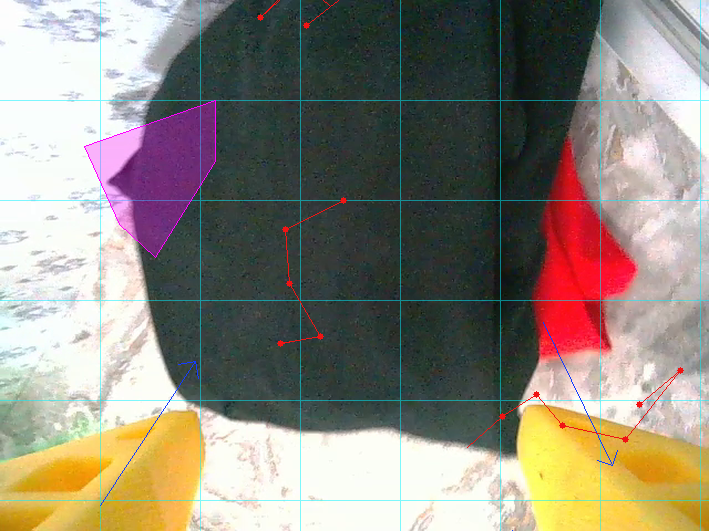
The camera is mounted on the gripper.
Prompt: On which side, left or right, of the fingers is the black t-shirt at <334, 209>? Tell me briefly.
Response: Confirmed: left.

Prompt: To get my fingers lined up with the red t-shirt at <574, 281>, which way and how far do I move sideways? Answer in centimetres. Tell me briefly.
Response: 8.5 cm to the right.

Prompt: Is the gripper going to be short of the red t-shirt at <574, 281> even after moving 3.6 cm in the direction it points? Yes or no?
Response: Yes

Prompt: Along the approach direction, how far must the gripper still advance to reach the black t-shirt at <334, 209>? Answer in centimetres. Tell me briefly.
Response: Looks like 11.3 cm.

